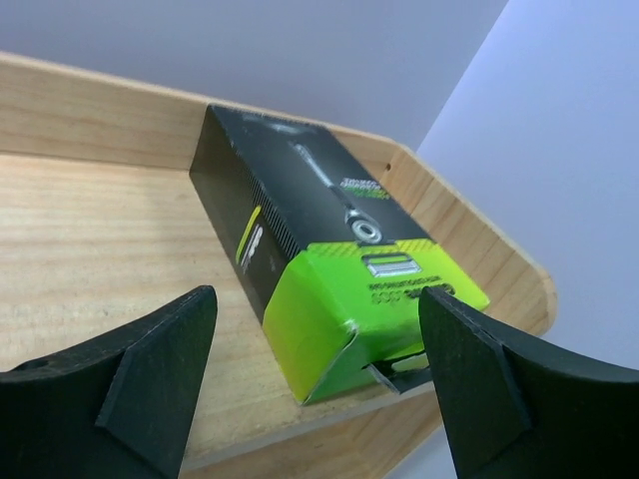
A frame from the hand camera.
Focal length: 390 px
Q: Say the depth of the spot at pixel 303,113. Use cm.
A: Around 36.6 cm.
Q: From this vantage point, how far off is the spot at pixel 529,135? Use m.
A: Around 0.376 m.
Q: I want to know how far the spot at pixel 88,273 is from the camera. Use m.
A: Around 0.178 m.
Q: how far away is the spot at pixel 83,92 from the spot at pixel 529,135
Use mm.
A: Around 372 mm.
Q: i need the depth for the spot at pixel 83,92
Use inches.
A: Around 8.5 in.
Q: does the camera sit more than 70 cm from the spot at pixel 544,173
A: No.
